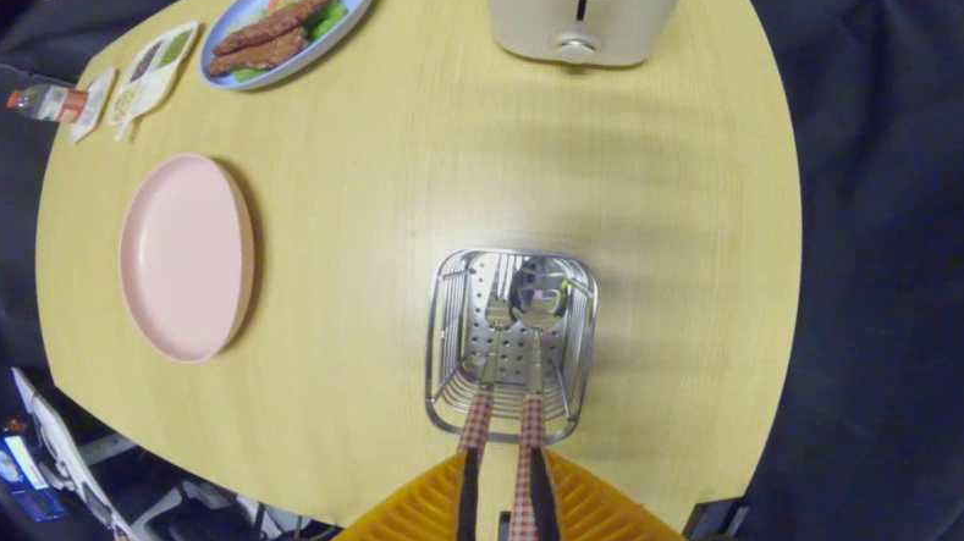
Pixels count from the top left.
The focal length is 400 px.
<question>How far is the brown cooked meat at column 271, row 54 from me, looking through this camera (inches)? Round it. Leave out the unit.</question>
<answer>9</answer>
